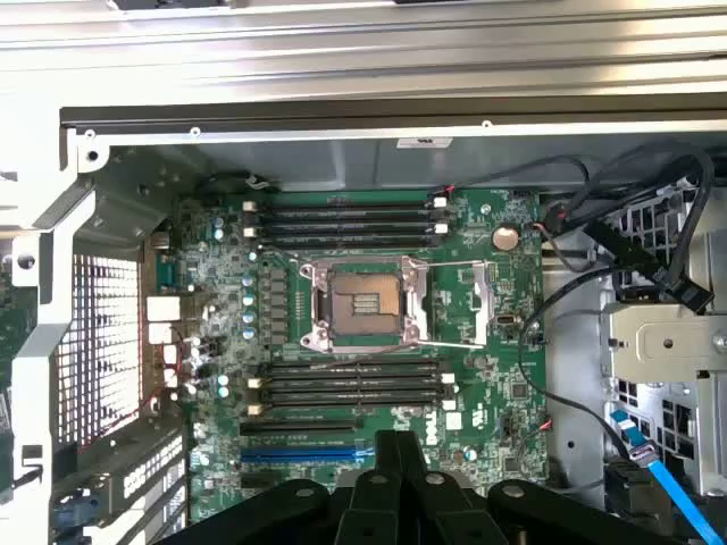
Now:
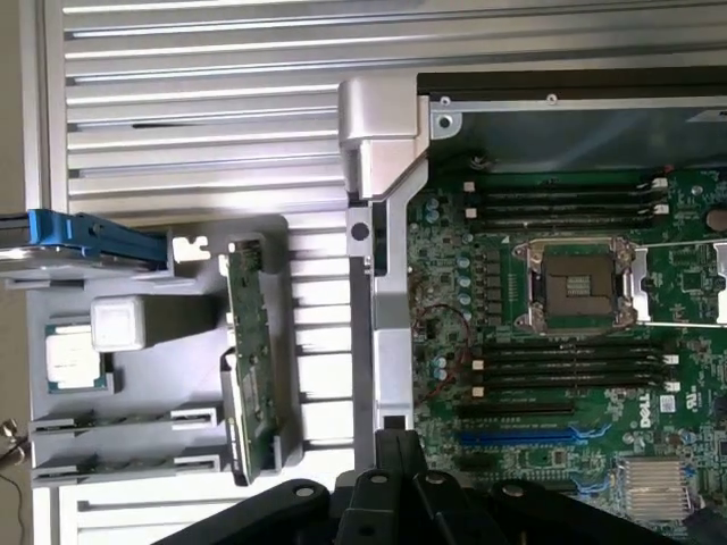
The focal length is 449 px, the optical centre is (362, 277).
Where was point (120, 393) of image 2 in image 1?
out of view
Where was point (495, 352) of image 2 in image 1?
[282, 370]
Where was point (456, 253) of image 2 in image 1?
[244, 271]
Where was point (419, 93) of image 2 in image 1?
[64, 126]
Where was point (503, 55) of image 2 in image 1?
[305, 73]
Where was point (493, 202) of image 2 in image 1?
[281, 221]
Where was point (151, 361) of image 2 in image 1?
out of view
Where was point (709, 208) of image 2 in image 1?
[497, 226]
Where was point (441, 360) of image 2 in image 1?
[223, 378]
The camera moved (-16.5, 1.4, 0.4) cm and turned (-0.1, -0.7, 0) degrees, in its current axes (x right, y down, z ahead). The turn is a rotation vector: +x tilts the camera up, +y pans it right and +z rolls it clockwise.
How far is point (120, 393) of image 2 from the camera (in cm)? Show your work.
Same point in image 1: out of view, so can't triangulate
Estimated depth ≈ 36.4 cm
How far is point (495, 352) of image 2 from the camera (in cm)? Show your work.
Same point in image 1: (282, 370)
Lens distortion: small
Without the rotation = (282, 370) rotated by (0.1, 0.7, 0) degrees = (288, 369)
Parallax in x = 288 - 495 = -207 px
Pixels from centre = 288 - 362 = -74 px
Depth = (focal length * move right - pixels from centre * move ahead) / parallax = (449 * (-16.5) - (-74) * 0.4) / (-207) = (-7408.5 - (-29.6)) / (-207) = -7378.9 / (-207) = 35.6 cm
